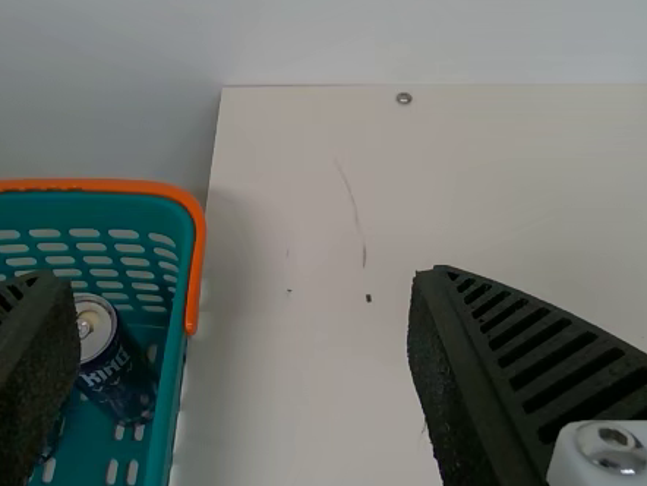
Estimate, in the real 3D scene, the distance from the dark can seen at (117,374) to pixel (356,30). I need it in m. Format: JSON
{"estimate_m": 0.339}
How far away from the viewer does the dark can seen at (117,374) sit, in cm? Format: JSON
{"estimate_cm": 41.0}
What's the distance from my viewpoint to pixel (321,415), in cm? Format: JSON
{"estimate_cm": 37.3}
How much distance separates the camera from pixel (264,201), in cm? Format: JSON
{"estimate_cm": 46.2}
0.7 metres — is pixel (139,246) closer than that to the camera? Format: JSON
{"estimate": true}
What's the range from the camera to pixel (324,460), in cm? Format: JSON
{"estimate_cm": 35.8}
